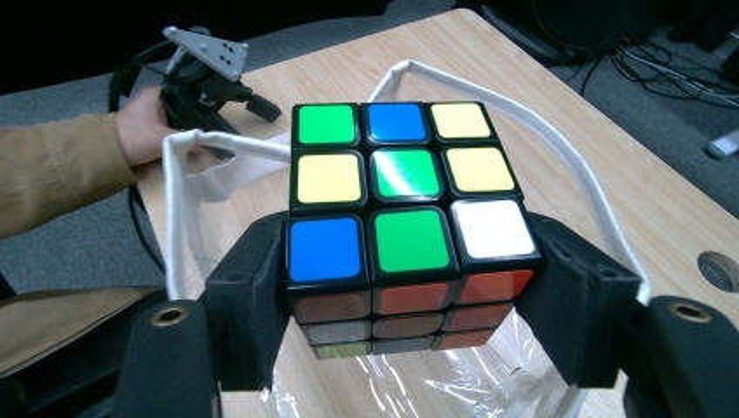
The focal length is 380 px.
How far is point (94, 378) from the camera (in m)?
0.370
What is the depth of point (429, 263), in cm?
8.1
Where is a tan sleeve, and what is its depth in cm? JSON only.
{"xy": [65, 169], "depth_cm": 37.4}
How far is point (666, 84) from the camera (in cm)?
177.4
